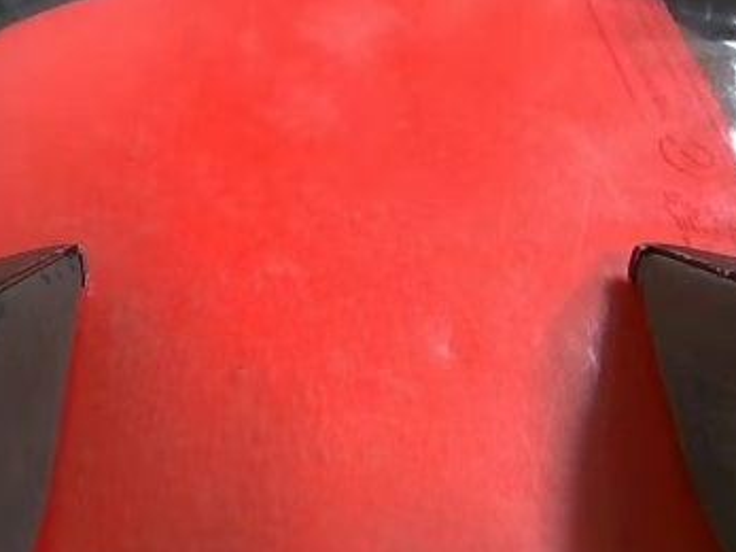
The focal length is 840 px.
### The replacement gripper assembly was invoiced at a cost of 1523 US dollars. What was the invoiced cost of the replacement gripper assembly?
The invoiced cost was 1523 US dollars.

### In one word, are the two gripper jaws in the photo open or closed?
Open

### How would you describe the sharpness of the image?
Soft and somewhat blurry

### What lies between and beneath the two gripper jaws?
A broad red surface

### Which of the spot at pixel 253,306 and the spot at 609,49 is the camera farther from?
The spot at 609,49, by depth.

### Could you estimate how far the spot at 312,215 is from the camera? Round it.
Looks like 12 centimeters.

